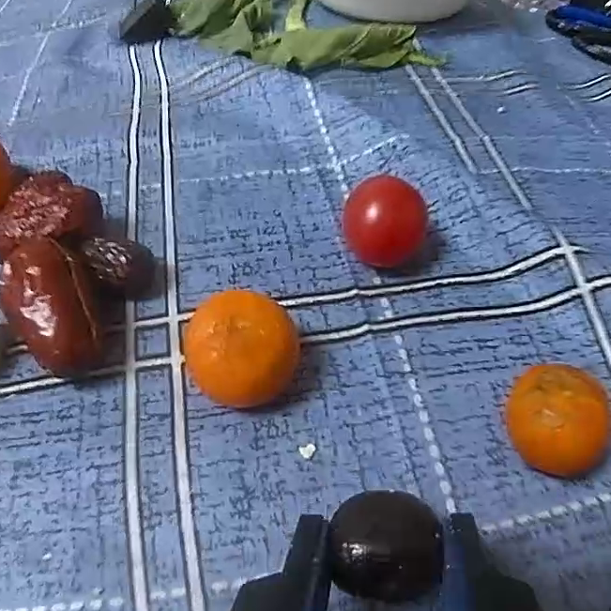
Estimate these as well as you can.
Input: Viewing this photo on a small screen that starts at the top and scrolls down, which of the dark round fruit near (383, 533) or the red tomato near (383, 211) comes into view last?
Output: the dark round fruit
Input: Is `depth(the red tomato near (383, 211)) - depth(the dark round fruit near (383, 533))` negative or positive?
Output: positive
